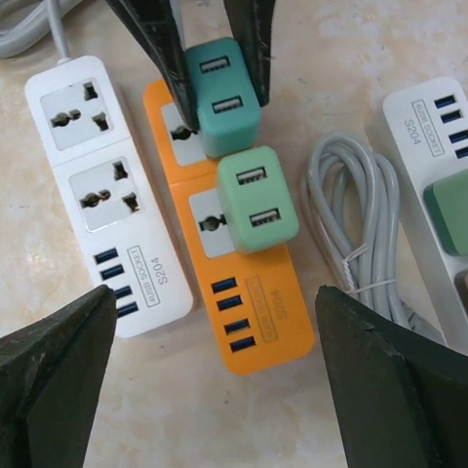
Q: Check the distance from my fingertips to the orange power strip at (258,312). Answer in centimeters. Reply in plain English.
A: The distance separating the orange power strip at (258,312) from the fingertips is 6.1 centimetres.
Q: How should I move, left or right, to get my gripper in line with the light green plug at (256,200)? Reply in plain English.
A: For alignment with the light green plug at (256,200), the direction of travel is right.
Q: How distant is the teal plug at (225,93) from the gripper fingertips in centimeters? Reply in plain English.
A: The gap between the jaw tips and the teal plug at (225,93) is about 8.2 centimetres.
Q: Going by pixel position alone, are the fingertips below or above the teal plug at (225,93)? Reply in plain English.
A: The fingertips appear below the teal plug at (225,93) in the shot.
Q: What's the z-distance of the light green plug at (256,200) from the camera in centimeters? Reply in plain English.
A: By my estimate, the light green plug at (256,200) is 17.0 centimetres from the camera.
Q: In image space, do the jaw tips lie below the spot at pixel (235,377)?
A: No.
